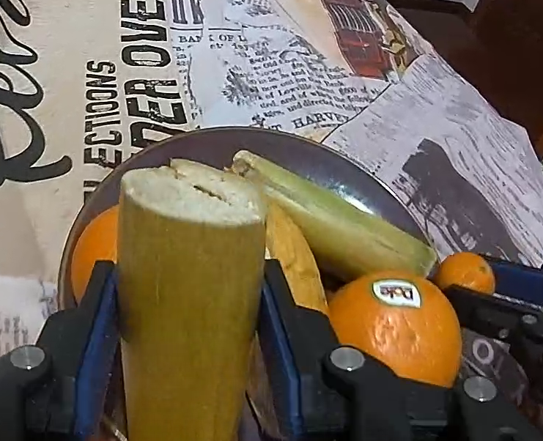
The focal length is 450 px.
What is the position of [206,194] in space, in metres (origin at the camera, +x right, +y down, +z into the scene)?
(-0.015, -0.006, 0.101)

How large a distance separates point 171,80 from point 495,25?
220.2cm

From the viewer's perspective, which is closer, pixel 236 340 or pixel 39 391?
pixel 39 391

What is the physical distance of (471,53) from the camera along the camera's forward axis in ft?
6.372

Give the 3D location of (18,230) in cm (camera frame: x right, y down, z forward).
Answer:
(-12.1, 0.8, 19.3)

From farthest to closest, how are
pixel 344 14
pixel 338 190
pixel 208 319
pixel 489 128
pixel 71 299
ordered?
pixel 344 14
pixel 489 128
pixel 338 190
pixel 71 299
pixel 208 319

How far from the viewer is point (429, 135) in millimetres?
338

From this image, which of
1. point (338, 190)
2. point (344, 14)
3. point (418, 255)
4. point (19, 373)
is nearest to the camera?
point (19, 373)

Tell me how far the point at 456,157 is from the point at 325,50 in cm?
15.8

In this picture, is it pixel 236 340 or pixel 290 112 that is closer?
pixel 236 340

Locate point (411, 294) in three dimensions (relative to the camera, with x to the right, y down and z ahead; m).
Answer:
(0.057, 0.030, 0.174)

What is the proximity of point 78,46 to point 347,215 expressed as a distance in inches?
10.30

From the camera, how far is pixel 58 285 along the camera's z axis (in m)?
0.174

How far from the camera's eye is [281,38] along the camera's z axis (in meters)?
0.394

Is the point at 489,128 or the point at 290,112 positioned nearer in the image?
the point at 290,112

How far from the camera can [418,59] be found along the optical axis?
428 millimetres

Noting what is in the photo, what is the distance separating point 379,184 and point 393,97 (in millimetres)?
142

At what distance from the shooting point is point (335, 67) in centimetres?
38.0

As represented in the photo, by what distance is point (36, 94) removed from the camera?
0.280 m

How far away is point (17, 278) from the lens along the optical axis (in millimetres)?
176

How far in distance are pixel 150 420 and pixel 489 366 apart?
19.7 cm

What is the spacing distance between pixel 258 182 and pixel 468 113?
0.270 meters

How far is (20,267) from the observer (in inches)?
7.10
